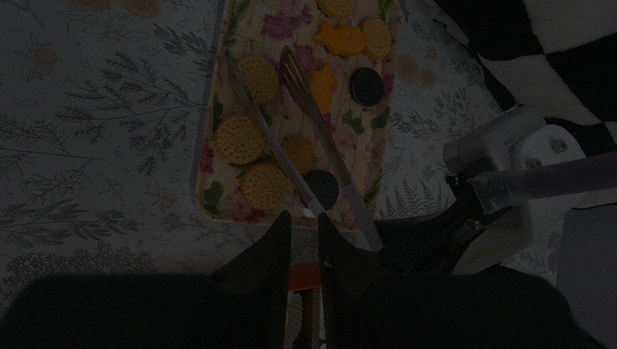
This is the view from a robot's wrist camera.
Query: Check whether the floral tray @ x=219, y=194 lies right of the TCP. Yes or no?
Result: no
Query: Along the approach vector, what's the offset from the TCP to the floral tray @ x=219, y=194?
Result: 4 inches
